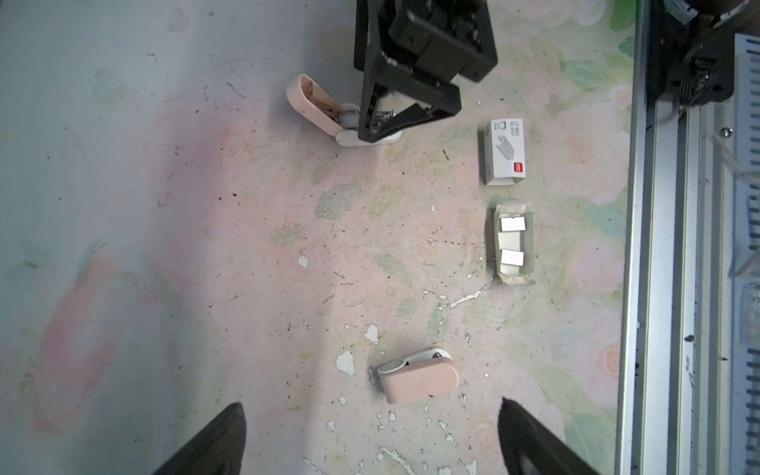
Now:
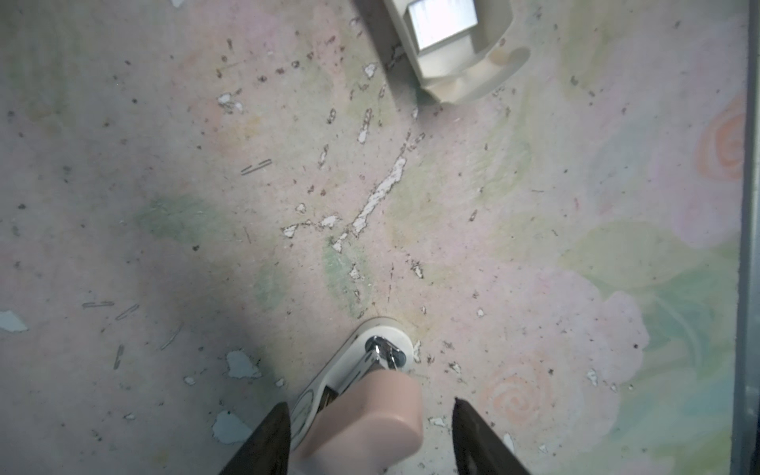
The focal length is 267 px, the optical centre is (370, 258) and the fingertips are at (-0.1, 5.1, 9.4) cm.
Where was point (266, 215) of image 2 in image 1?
[421, 281]
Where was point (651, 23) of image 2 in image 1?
[584, 298]
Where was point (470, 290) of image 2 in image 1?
[486, 360]
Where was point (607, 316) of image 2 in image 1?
[546, 416]
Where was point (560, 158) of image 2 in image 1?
[540, 326]
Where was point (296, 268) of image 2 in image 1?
[420, 307]
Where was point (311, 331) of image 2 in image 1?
[410, 337]
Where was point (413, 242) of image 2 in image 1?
[470, 324]
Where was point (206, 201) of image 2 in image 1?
[403, 264]
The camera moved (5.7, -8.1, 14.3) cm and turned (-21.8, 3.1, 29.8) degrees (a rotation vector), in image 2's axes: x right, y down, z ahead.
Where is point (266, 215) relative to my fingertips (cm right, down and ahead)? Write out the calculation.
Match in image 1: (421, 281)
Lens distortion: small
With the camera's turn undone = (421, 281) rotated by (21.8, -3.1, -29.8) degrees = (387, 155)
Parallax in x = 387 - 266 = 121 px
Pixels from centre = 387 - 370 = 17 px
Depth = (focal length * move right - pixels from centre * move ahead) / parallax = (267 * 5.7 - 17 * 14.3) / 121 = (1521.9 - 243.1) / 121 = 1278.8 / 121 = 10.6 cm
Right of the camera = (x - centre x) * depth / focal length = (266 - 370) * 10.6 / 267 = -4.1 cm
Down from the camera = (y - centre y) * depth / focal length = (215 - 258) * 10.6 / 267 = -1.7 cm
From the fingertips = (right, down, depth) - fingertips = (-4.1, -1.7, 10.6) - (-0.1, 5.1, 9.4) = (-4.0, -6.8, 1.2) cm
Between the fingers? no
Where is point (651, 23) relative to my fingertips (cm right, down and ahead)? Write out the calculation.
Match in image 1: (584, 298)
Lens distortion: small
With the camera's turn undone = (584, 298) rotated by (21.8, -3.1, -29.8) degrees = (545, 84)
Parallax in x = 545 - 651 = -106 px
Pixels from centre = 545 - 370 = 175 px
Depth = (focal length * move right - pixels from centre * move ahead) / parallax = (267 * 5.7 - 175 * 14.3) / (-106) = (1521.9 - 2502.5) / (-106) = -980.6 / (-106) = 9.3 cm
Right of the camera ~ 9.8 cm
Down from the camera ~ -7.6 cm
From the fingertips = (right, down, depth) - fingertips = (9.8, -7.6, 9.3) - (-0.1, 5.1, 9.4) = (9.9, -12.7, -0.1) cm
Between the fingers? no
